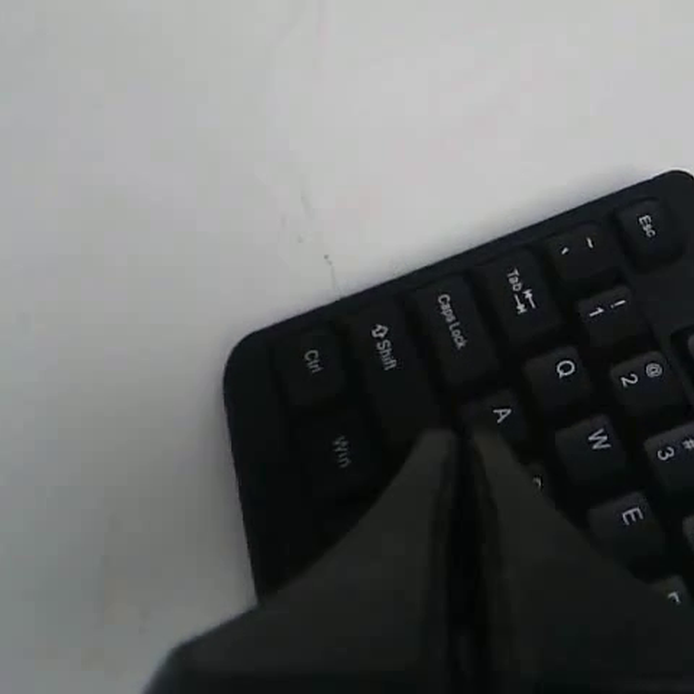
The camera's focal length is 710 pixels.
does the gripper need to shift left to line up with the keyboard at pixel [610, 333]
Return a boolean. False
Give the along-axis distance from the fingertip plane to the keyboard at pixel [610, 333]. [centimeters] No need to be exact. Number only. 6
